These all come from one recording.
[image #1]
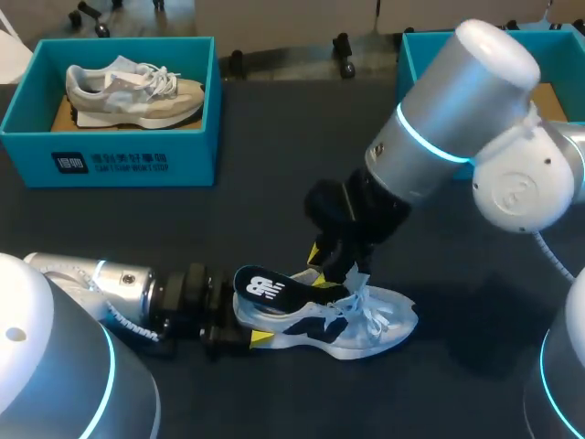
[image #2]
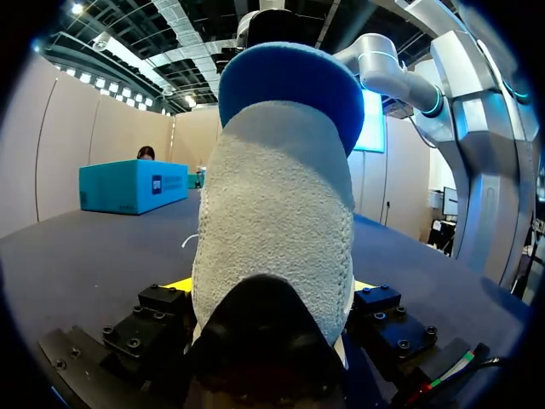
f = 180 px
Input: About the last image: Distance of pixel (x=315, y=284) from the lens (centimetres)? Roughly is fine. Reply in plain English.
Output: The camera sees pixel (x=315, y=284) at a depth of 6 centimeters.
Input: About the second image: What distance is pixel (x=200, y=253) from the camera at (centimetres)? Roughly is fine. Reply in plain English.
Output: Pixel (x=200, y=253) is at a depth of 7 centimeters.
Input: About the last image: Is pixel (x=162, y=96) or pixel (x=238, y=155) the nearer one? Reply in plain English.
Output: Of pixel (x=162, y=96) and pixel (x=238, y=155), the one in front from the camera's view is pixel (x=238, y=155).
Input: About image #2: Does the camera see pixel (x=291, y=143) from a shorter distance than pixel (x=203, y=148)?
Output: yes
